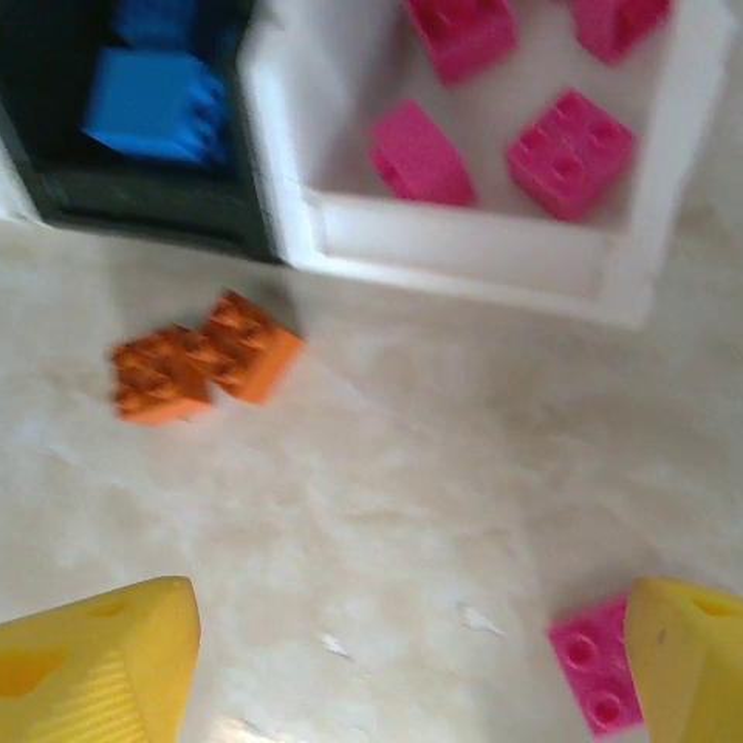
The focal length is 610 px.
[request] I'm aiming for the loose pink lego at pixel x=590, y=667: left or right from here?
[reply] right
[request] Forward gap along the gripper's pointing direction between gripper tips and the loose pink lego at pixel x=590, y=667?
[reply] 1.8 inches
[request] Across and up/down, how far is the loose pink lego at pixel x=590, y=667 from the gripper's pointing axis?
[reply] right: 2.0 inches and down: 2.9 inches
